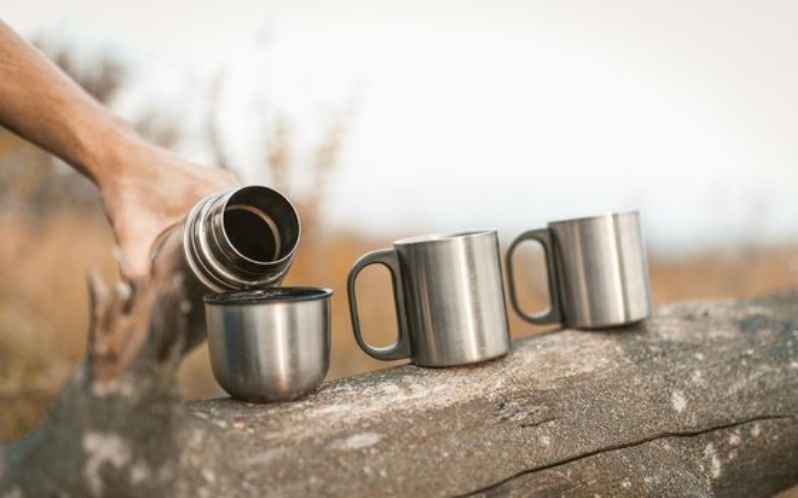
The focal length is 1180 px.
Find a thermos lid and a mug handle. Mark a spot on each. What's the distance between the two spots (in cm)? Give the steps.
Thermos lid: pixel (267, 296), depth ≈ 68.9 cm
Mug handle: pixel (398, 300), depth ≈ 74.0 cm
Gap across the image ≈ 7.7 cm
Depth gap = 74.0 - 68.9 = 5.1 cm
Straight-line distance = √(gap across the image² + depth gap²) = √(7.7² + 5.1²) = 9.2 cm
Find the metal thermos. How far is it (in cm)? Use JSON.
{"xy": [235, 246], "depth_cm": 74.4}
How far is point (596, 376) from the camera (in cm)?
75.3
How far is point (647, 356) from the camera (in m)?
0.79
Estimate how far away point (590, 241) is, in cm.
80.1
